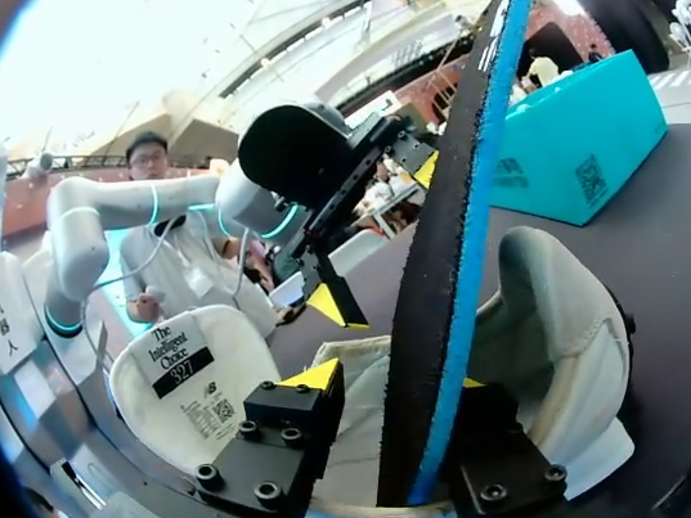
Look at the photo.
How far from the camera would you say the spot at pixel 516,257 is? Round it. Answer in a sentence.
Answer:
The spot at pixel 516,257 is at a depth of 8 centimetres.
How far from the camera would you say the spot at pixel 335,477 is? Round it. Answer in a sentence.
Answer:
The spot at pixel 335,477 is at a depth of 17 centimetres.
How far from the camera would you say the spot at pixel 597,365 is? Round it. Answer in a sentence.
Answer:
The spot at pixel 597,365 is at a depth of 5 centimetres.
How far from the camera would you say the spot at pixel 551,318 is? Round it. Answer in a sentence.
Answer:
The spot at pixel 551,318 is at a depth of 6 centimetres.
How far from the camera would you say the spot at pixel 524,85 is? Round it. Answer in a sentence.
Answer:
The spot at pixel 524,85 is at a depth of 348 centimetres.
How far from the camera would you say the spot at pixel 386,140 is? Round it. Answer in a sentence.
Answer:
The spot at pixel 386,140 is at a depth of 17 centimetres.
